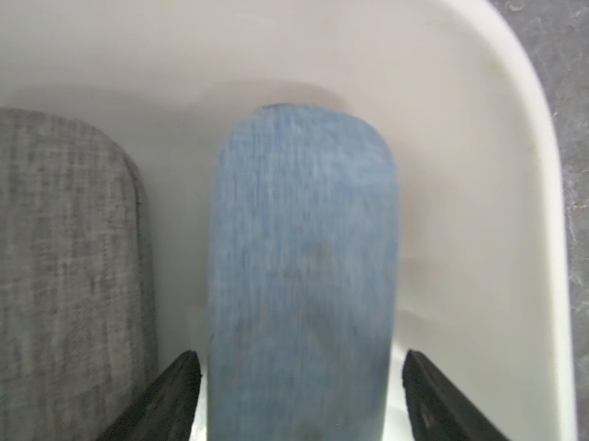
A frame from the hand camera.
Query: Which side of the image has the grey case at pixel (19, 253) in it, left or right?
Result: Left
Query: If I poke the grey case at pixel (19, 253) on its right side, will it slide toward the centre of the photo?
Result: No
